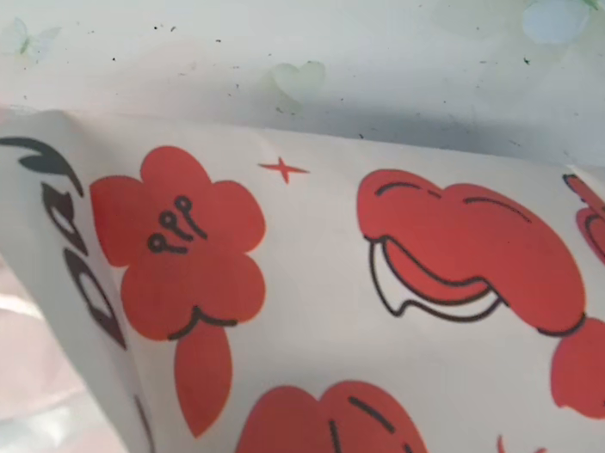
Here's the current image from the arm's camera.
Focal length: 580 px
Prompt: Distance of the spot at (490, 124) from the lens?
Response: 383 millimetres

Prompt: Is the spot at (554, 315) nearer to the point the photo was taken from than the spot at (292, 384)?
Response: no

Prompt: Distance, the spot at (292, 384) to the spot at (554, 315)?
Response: 77 millimetres

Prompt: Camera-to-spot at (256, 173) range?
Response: 164 millimetres

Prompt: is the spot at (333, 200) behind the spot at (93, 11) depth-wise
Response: no

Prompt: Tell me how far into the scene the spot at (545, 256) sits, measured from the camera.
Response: 181 millimetres

